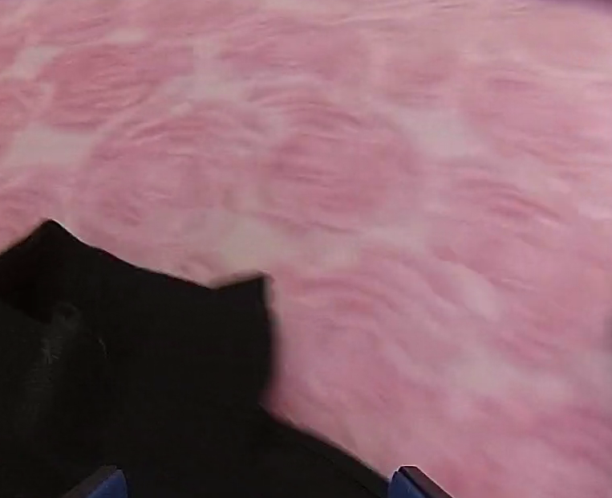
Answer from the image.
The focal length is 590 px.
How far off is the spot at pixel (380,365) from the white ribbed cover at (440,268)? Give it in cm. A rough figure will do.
I'd need a view that shows the white ribbed cover, and this one doesn't.
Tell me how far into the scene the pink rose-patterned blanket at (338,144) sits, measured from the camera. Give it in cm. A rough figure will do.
Depth: 37 cm.
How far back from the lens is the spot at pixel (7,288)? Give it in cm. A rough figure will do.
The spot at pixel (7,288) sits about 29 cm away.
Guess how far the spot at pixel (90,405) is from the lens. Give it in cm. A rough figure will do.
It's 22 cm away.
